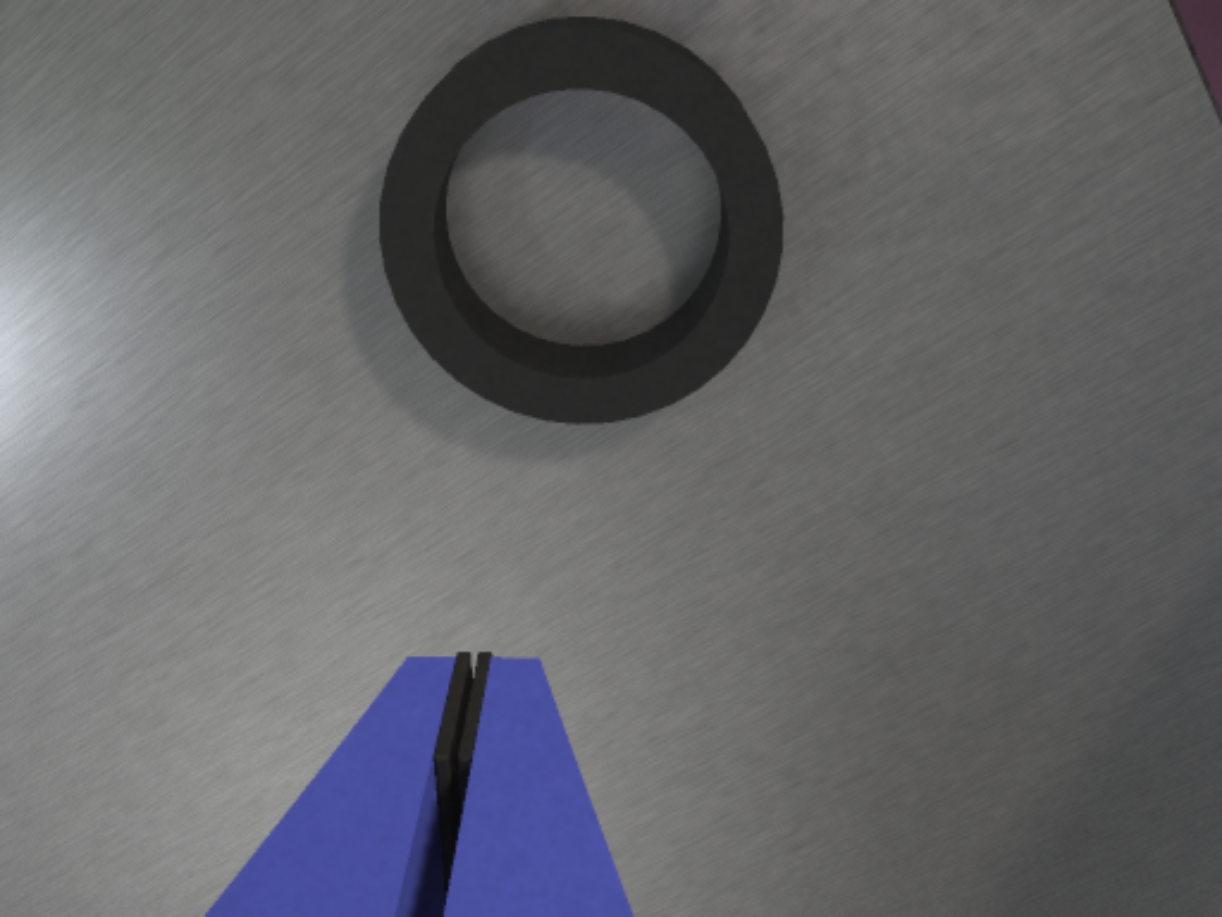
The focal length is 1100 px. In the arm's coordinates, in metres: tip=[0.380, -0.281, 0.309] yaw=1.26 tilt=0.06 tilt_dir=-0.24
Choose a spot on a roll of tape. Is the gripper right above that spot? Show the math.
Roll of tape: pixel (526, 357)
Going straight down, the gripper lands at: (563, 187)
Offset right in the picture ≈ -0.010 m
Offset up in the picture ≈ -0.043 m
Picture right, in the arm's axes = (cos(yaw), sin(yaw)) = (cos(1.26), sin(1.26)) = (0.306, 0.952)
Picture up, in the arm's axes = (-sin(yaw), cos(yaw)) = (-0.952, 0.306)
Move = offset right × picture right + offset up × picture up = -0.010 × (0.306, 0.952) + (-0.043) × (-0.952, 0.306) = (0.038, -0.023) m
Target = tip + move = (0.380, -0.281) + (0.038, -0.023) = (0.418, -0.304) m
Length of the move = √(0.038² + (-0.023)²) = 0.044 m
Lined up (within 0.02 m)? 0.044 ≥ 0.02, so no
